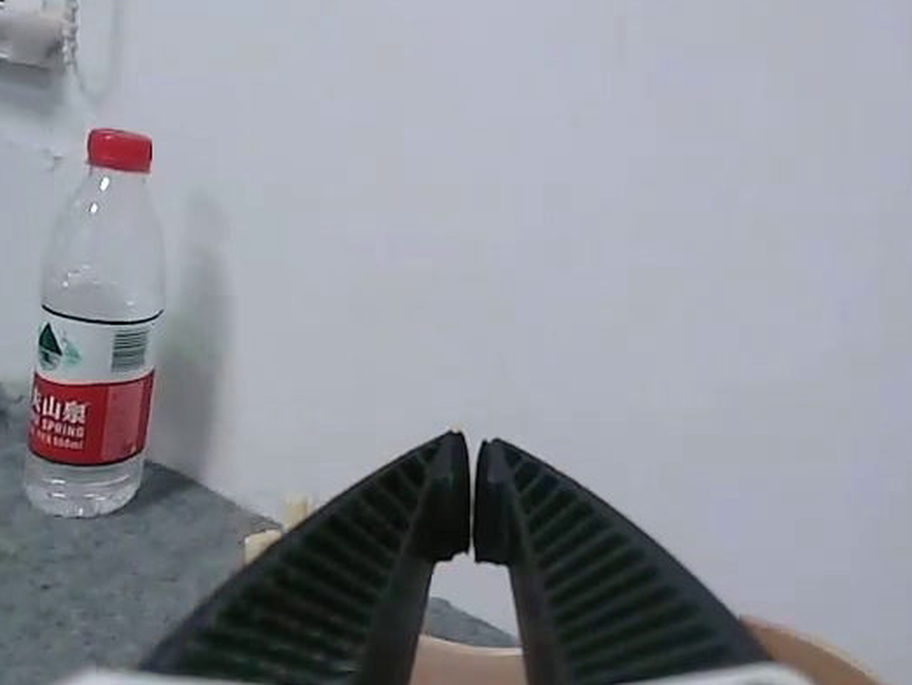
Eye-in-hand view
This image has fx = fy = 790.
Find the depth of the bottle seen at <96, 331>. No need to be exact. Approx. 45 centimeters.
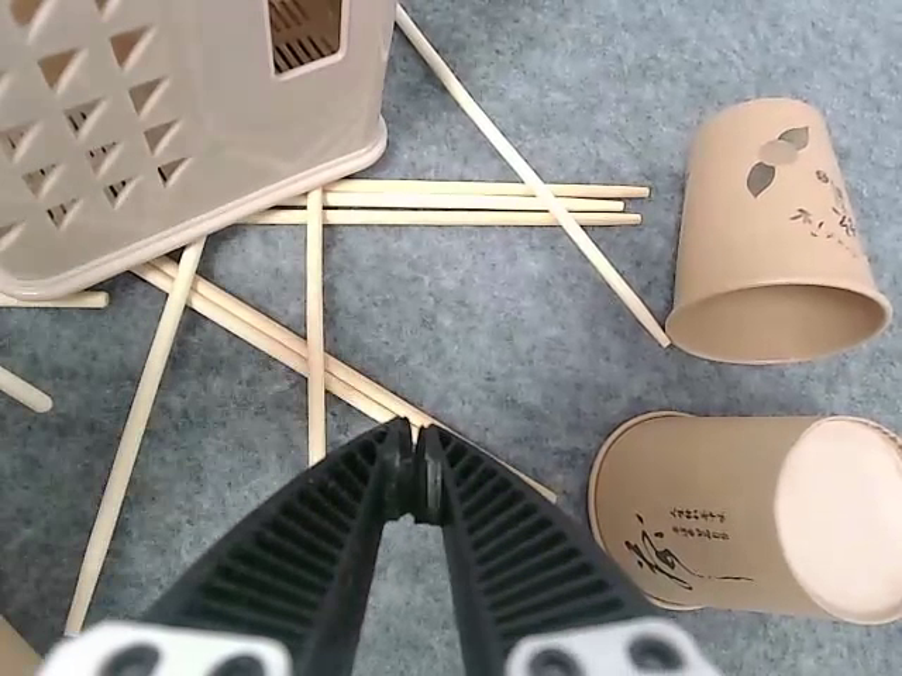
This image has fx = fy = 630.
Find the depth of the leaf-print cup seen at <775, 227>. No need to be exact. Approx. 22 centimeters.
